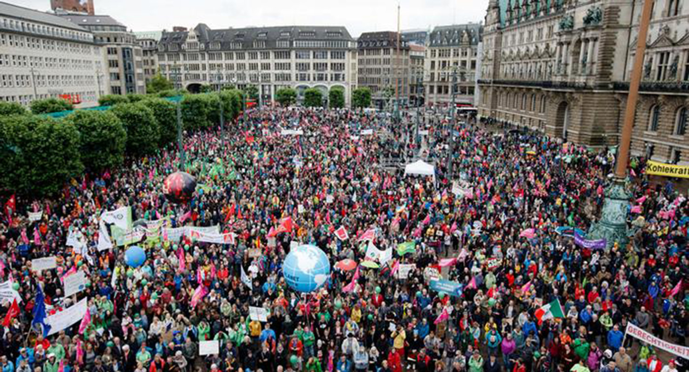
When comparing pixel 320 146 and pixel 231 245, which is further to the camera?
pixel 320 146

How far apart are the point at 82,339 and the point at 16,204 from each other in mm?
20155

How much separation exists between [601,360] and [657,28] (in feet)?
133

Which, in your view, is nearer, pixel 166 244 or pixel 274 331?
pixel 274 331

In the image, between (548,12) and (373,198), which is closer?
(373,198)

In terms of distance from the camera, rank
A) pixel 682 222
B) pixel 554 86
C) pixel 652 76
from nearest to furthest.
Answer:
1. pixel 682 222
2. pixel 652 76
3. pixel 554 86

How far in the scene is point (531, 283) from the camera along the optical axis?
56.5 feet

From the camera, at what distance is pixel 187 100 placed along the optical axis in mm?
58406

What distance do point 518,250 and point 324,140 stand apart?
106 feet

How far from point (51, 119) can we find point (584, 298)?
101ft

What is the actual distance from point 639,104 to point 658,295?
3264cm

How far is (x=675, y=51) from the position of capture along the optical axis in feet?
134

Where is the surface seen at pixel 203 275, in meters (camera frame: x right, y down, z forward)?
(-5.04, 3.17, 17.56)

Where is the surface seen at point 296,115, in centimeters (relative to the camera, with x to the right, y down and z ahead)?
(-729, -1072, 7506)

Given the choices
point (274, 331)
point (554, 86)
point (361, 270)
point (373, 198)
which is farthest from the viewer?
point (554, 86)

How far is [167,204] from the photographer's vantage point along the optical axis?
27.5m

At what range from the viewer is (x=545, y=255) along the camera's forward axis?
67.3 ft

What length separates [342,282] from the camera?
1883cm

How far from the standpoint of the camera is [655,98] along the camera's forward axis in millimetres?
43125

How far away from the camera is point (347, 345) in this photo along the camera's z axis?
1391 centimetres

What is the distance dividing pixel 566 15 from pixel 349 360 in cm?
5365

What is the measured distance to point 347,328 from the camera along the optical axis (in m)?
14.8

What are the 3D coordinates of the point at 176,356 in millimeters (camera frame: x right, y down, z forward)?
(-4566, 4623, 13375)
